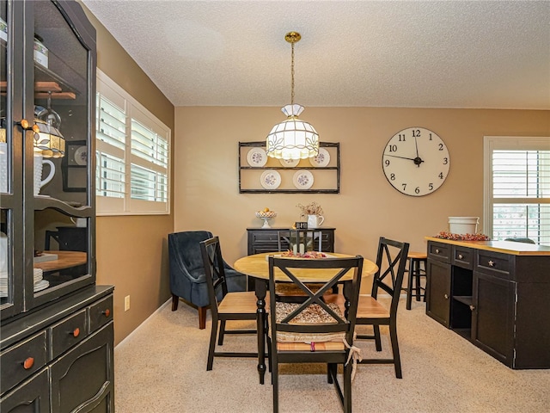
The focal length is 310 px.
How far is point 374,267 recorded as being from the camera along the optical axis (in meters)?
2.30

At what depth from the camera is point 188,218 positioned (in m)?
4.16

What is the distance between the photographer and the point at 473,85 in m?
3.47

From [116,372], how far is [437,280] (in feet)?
9.84

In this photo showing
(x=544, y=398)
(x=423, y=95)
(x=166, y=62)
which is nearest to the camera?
(x=544, y=398)

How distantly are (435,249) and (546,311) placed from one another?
3.60 ft

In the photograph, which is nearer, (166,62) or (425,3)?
(425,3)

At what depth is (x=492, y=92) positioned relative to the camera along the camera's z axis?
12.0 feet

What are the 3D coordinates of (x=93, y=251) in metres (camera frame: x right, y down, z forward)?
(-0.86, 0.21, 1.47)

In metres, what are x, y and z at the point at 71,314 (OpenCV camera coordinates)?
(-0.78, 0.41, 1.19)

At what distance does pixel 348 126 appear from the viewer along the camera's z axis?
4.22 meters

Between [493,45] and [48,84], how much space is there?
3.16m

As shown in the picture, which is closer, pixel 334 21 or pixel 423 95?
pixel 334 21

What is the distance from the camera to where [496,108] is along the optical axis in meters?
4.26

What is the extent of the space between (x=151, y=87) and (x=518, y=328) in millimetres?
3933

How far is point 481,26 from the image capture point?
2.33 m

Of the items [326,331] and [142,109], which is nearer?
[326,331]

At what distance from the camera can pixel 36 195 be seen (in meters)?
1.10

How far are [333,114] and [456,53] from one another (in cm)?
168

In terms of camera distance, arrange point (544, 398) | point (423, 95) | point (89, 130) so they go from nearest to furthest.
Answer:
point (89, 130)
point (544, 398)
point (423, 95)

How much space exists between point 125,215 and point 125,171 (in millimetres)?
386

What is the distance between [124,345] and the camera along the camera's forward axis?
264cm

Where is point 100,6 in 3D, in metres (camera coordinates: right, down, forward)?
(-1.19, -1.36, 2.12)
